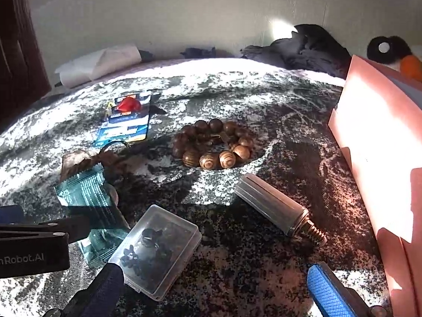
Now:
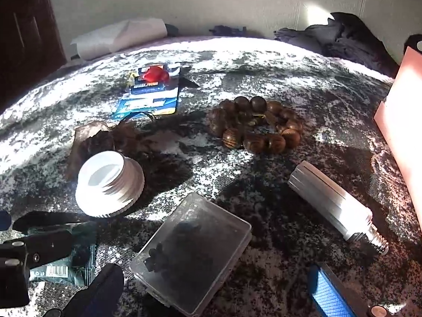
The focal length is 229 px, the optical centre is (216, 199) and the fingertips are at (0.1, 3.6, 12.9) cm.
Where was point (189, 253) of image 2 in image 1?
[153, 251]
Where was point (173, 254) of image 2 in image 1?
[141, 253]
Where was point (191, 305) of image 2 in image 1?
[155, 290]
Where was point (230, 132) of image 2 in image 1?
[189, 153]
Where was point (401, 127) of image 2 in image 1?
[350, 131]
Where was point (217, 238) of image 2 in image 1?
[173, 238]
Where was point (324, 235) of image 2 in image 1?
[267, 233]
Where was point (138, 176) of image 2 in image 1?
[114, 195]
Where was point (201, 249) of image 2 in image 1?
[162, 247]
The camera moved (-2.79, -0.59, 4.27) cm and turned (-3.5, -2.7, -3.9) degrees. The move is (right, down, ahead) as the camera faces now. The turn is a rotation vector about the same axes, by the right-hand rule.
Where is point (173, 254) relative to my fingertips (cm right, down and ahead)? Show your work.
In image 1: (141, 253)
Lens distortion: too large to triangulate
Estimated depth ≈ 12.9 cm
Right of the camera = (x − centre x) × depth ÷ focal length = (173 − 216) × 12.9 ÷ 229 = -2.4 cm
Down from the camera = (y − centre y) × depth ÷ focal length = (254 − 199) × 12.9 ÷ 229 = 3.1 cm
Offset = (right, down, depth) − fingertips = (-2.4, 3.1, 12.9) − (0.1, 3.6, 12.9) = (-2.5, -0.5, 0.0) cm
Between the fingers? maybe
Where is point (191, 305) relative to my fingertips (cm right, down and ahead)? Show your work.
In image 1: (155, 290)
Lens distortion: large, but it has little effect on this depth
Corrected for the turn = (155, 290) rotated by (3.5, 2.7, 3.9) degrees = (162, 269)
Shift in y = 269 − 305 = -36 px
Pixels from centre = 269 − 199 = 70 px
Depth = (focal length × move down − pixels from centre × move ahead) ÷ shift = (229 × (-0.59) − 70 × 4.27) ÷ (-36) = (-135.11 − 298.9) ÷ (-36) = -434.01 ÷ (-36) = 12.1 cm
Right of the camera ≈ -1.4 cm
Down from the camera ≈ 6.0 cm
Offset = (right, down, depth) − fingertips = (-1.4, 6.0, 12.1) − (0.1, 3.6, 12.9) = (-1.5, 2.4, -0.8) cm
Between the fingers? no
